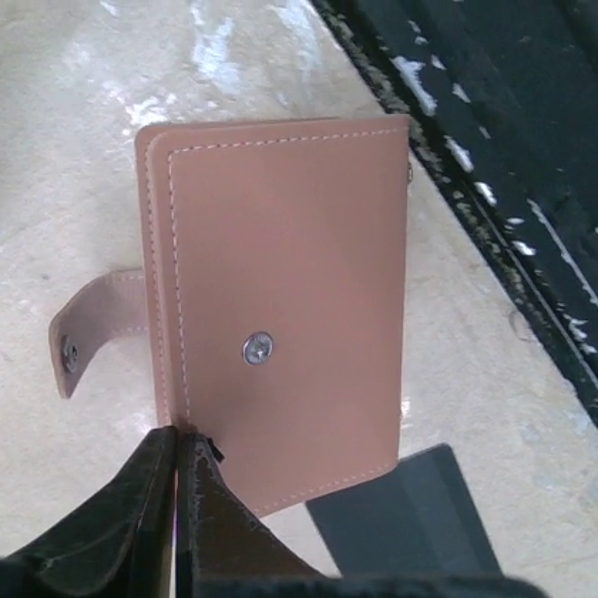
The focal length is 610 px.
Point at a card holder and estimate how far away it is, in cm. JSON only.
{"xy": [262, 298], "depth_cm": 14.4}
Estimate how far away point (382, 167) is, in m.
0.151
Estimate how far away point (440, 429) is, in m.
0.204
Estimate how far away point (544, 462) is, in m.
0.206
